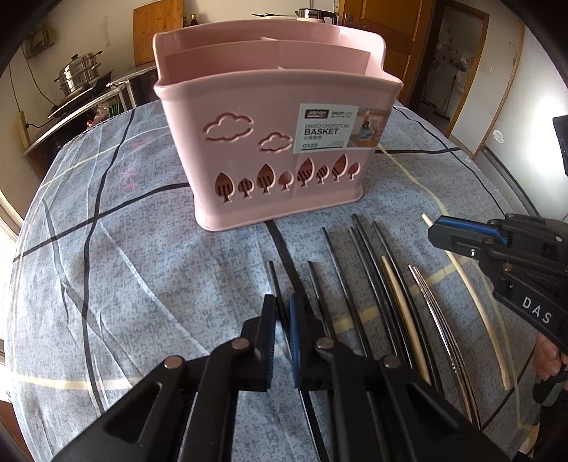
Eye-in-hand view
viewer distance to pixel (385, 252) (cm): 15.3
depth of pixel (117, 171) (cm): 19.3
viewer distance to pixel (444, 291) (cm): 13.5
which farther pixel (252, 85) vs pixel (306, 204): pixel (306, 204)
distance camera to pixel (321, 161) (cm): 13.9
